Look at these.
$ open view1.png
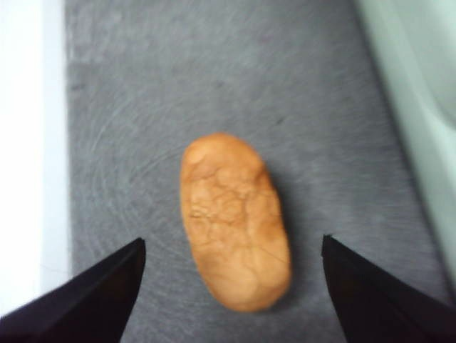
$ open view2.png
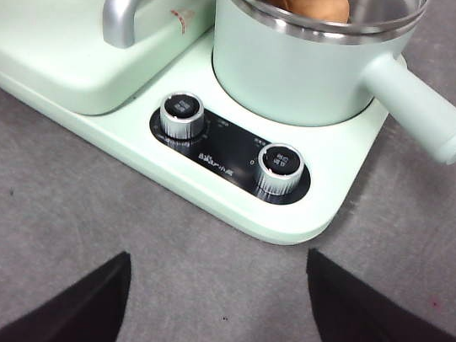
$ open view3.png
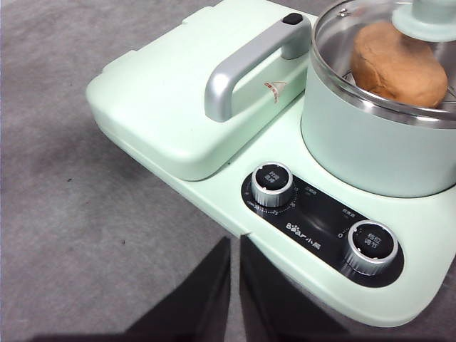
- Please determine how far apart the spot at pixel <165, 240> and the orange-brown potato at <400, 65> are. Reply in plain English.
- Somewhere around 0.249 metres.
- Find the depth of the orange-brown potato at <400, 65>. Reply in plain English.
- Maybe 0.242 metres.
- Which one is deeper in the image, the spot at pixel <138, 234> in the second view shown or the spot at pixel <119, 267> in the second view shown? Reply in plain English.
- That's the spot at pixel <138, 234> in the second view shown.
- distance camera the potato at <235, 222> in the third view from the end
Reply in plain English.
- Close to 0.155 metres.
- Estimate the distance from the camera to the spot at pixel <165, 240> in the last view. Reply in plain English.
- 0.309 metres from the camera.
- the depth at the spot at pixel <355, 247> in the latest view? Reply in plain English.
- The camera is 0.218 metres from the spot at pixel <355, 247> in the latest view.
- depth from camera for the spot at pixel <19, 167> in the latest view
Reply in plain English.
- 0.377 metres, roughly.
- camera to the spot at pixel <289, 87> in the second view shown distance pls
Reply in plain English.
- About 0.283 metres from the camera.
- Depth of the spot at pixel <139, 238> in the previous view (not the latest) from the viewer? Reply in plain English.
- About 0.300 metres.
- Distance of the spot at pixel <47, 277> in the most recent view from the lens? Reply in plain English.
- 0.293 metres or so.
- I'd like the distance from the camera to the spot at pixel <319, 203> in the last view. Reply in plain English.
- Looks like 0.261 metres.
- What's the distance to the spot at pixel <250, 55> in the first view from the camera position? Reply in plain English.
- Roughly 0.233 metres.
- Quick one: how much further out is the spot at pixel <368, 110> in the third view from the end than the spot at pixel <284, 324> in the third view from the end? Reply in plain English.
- About 0.038 metres further away.
